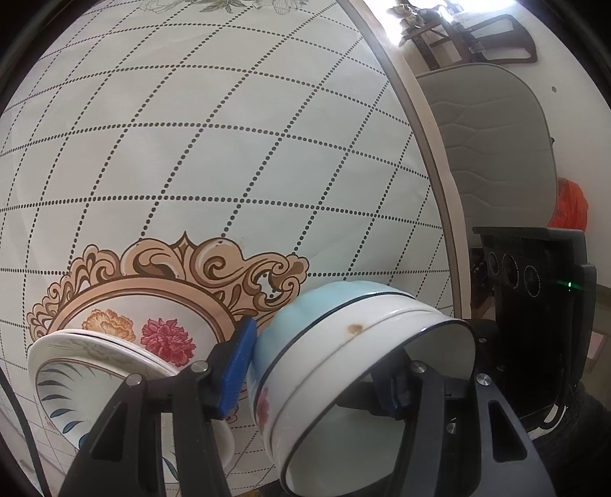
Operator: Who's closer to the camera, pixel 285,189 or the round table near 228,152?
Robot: The round table near 228,152.
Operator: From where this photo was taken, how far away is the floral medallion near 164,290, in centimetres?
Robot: 15.5 centimetres.
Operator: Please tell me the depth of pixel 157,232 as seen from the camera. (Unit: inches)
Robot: 5.7 inches.
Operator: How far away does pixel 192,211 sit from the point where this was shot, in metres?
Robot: 0.155 metres.
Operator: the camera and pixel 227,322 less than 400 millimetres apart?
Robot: Yes.
